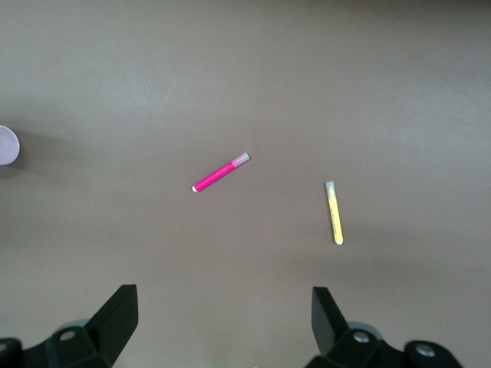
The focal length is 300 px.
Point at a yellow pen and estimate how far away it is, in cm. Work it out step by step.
Pixel: (330, 185)
Edges: (329, 181), (339, 243)
Size in pixels = sqrt((339 - 329)**2 + (243 - 181)**2) = 63 px
True size ~ 13.1 cm
Distance from the camera = focal length * true size / size in pixels = 300 * 13.1 / 63 = 62.4 cm
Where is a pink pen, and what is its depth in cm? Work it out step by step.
Pixel: (234, 164)
Edges: (192, 190), (248, 154)
Size in pixels = sqrt((248 - 192)**2 + (190 - 154)**2) = 67 px
True size ~ 13.4 cm
Distance from the camera = focal length * true size / size in pixels = 300 * 13.4 / 67 = 60.0 cm
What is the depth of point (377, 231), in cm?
61.6
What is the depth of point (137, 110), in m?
0.596
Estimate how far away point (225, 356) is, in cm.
66.8
